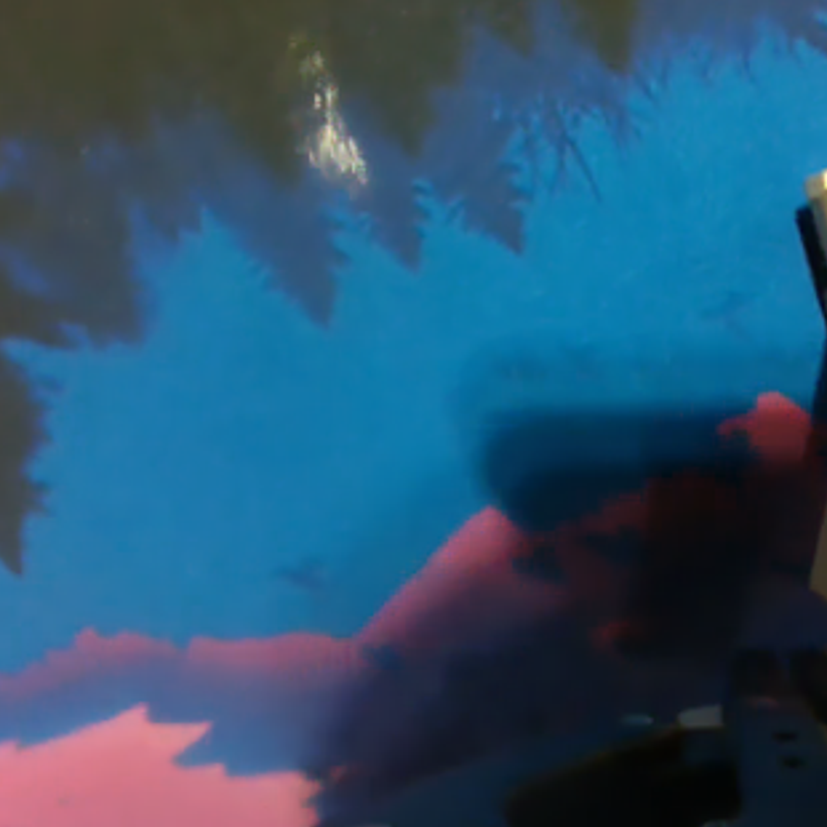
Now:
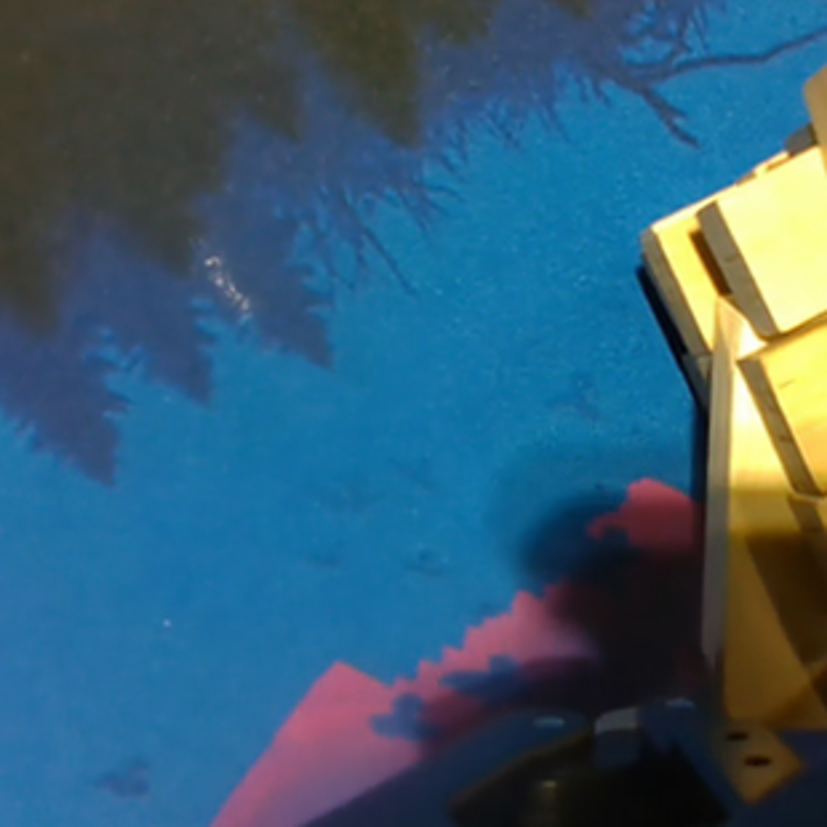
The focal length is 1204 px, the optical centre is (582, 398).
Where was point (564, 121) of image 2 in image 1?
[756, 68]
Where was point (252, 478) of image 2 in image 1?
[442, 341]
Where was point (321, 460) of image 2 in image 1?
[502, 335]
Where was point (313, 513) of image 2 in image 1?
[489, 379]
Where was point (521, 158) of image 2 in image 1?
[714, 96]
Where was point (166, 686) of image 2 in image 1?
[346, 507]
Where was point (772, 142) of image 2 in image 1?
out of view
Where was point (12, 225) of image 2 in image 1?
[271, 88]
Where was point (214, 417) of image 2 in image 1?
[418, 283]
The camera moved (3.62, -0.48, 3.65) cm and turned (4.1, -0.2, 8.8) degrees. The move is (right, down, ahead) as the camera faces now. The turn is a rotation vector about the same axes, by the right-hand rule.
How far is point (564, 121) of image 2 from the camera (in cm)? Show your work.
Same point in image 1: (756, 68)
Lens distortion: small
With the camera's turn undone = (756, 68) rotated by (-4.1, 0.2, -8.8) degrees = (712, 136)
Parallax in x = 712 - 564 = 148 px
Pixels from centre = 712 - 582 = 130 px
Depth = (focal length · move right - pixels from centre · move ahead) / parallax = (1204 · 3.62 - 130 · 3.65) / 148 = (4358.48 - 474.5) / 148 = 3883.98 / 148 = 26.2 cm
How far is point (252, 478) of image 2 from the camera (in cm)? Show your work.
Same point in image 1: (442, 341)
Lens distortion: small
With the camera's turn undone = (442, 341) rotated by (-4.1, 0.2, -8.8) degrees = (446, 449)
Parallax in x = 446 - 252 = 194 px
Pixels from centre = 446 - 582 = -136 px
Depth = (focal length · move right - pixels from centre · move ahead) / parallax = (1204 · 3.62 - (-136) · 3.65) / 194 = (4358.48 - (-496.4)) / 194 = 4854.88 / 194 = 25.0 cm
